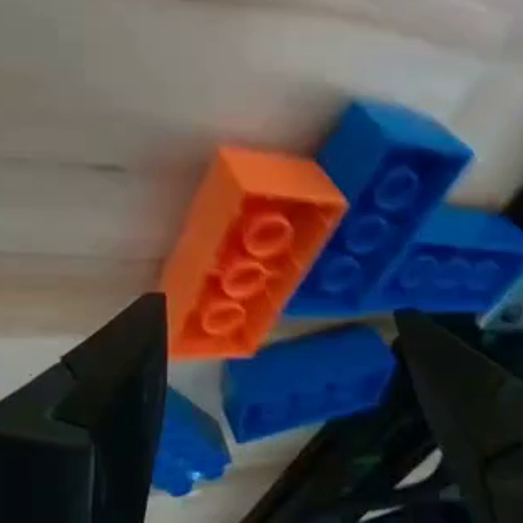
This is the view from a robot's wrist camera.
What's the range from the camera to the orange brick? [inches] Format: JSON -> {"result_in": 5}
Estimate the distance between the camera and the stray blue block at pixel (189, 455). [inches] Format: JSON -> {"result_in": 8}
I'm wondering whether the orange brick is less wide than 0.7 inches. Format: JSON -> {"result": false}
